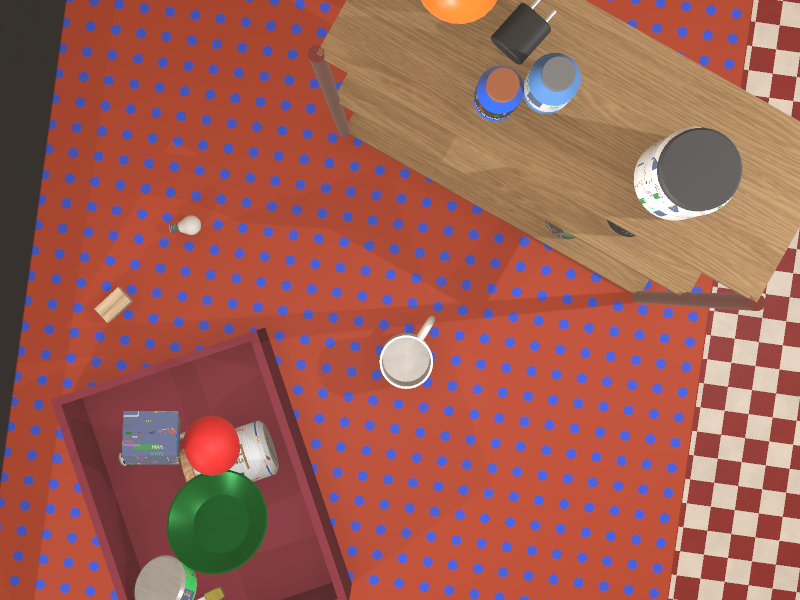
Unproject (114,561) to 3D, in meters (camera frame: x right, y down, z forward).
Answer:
(-0.395, 0.362, 1.769)

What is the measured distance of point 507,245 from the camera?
188.4 cm

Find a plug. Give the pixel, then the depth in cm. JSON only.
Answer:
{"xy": [522, 32], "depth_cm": 122.7}

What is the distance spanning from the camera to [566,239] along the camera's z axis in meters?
1.873

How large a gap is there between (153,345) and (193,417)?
0.121m

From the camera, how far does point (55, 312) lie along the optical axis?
188.5cm

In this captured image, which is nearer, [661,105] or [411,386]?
[661,105]

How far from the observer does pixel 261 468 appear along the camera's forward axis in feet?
5.940

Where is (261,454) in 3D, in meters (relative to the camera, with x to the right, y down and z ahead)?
(-0.195, 0.218, 1.803)

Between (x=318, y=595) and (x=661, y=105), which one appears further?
(x=318, y=595)

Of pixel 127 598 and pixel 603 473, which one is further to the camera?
pixel 603 473

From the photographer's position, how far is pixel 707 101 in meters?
1.254

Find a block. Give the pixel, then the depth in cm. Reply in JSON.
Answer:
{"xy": [113, 304], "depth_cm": 186.8}

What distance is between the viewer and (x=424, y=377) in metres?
1.810

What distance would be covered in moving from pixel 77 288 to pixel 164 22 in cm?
41.2

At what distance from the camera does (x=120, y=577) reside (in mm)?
1772

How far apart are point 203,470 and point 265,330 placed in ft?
0.786

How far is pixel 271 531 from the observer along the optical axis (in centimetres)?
188.6

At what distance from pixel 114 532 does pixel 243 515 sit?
0.190 meters
